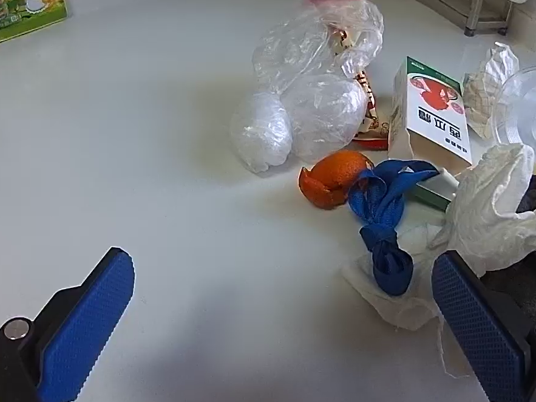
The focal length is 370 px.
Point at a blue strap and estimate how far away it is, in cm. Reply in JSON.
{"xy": [384, 221], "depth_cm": 18.3}
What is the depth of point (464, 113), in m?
0.242
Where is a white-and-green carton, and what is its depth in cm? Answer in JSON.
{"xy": [436, 112], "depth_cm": 22.8}
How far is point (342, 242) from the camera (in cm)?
19.4
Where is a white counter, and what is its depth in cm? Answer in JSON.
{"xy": [71, 167], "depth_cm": 22.6}
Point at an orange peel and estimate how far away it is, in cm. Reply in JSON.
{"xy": [335, 179], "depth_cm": 19.8}
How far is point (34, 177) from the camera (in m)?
0.217
